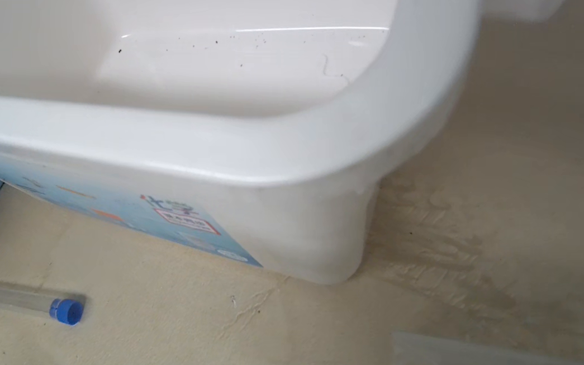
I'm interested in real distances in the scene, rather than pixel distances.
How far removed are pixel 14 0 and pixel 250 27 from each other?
194 mm

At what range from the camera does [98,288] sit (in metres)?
0.250

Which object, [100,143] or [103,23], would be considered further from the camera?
[103,23]

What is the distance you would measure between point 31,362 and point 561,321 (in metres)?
0.309

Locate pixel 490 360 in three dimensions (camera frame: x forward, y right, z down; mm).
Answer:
(202, 89, 78)

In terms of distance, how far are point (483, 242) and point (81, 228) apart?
0.270 m

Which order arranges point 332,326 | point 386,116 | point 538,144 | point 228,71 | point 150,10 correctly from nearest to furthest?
point 386,116 → point 332,326 → point 538,144 → point 228,71 → point 150,10

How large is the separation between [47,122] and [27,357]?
0.239 m

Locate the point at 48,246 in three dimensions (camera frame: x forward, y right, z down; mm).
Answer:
(274, -199, 49)

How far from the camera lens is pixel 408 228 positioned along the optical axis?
23.6 cm

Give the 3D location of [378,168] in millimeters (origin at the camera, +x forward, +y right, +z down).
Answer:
(67, 13, -2)

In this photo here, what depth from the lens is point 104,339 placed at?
0.233m

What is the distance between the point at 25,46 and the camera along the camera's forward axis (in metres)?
0.274

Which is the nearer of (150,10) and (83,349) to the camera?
(83,349)

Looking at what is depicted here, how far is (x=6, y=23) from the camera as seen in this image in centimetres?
25.9

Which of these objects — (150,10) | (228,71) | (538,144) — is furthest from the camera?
(150,10)

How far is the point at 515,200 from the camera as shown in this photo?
235 mm

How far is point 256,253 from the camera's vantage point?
19.1 centimetres

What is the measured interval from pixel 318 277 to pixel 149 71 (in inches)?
9.43

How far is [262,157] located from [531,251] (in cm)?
20.0

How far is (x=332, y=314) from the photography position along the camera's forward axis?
221mm

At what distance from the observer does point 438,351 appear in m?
0.207

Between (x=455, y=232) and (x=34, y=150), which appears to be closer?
(x=34, y=150)
